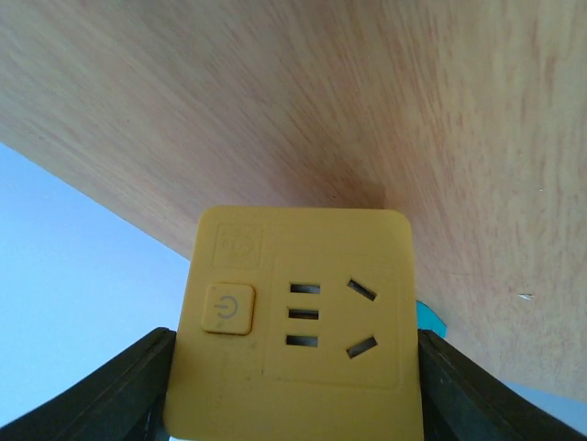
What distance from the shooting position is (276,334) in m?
0.085

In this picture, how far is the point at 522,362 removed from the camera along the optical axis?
0.706 feet

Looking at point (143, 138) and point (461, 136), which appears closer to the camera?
point (461, 136)

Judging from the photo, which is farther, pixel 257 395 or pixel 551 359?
pixel 551 359

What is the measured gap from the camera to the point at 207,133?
0.371ft

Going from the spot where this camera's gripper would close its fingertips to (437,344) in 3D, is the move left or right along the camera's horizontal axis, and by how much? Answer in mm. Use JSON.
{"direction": "right", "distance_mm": 33}

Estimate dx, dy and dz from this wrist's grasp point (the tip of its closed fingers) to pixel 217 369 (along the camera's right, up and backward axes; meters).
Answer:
(-0.017, -0.001, 0.012)

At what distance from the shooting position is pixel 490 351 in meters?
0.221

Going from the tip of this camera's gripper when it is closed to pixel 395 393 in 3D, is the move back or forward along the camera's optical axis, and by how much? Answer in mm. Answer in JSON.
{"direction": "back", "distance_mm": 17}

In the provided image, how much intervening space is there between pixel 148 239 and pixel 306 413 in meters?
0.257

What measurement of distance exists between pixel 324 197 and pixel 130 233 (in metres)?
0.218

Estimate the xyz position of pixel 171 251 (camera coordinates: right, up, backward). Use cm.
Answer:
(-10.6, -3.0, -32.1)

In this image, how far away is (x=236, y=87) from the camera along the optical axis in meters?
0.089

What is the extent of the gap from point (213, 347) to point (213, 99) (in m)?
0.064

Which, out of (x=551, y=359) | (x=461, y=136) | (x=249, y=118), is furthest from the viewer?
(x=551, y=359)

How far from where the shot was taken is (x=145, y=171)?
162mm

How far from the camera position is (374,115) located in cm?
8.0

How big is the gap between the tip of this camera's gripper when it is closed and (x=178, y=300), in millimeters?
261

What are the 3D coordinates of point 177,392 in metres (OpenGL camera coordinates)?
(-0.026, -0.040, -0.082)

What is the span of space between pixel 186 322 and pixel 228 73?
6.1 centimetres

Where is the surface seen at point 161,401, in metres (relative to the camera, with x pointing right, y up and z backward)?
(-0.031, -0.044, -0.085)

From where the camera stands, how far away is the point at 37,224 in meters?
0.236

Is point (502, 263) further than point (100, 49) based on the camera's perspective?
Yes

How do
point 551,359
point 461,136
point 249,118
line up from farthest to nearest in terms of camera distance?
point 551,359, point 249,118, point 461,136

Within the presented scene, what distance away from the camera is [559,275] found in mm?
111

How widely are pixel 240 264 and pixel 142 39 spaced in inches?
2.34
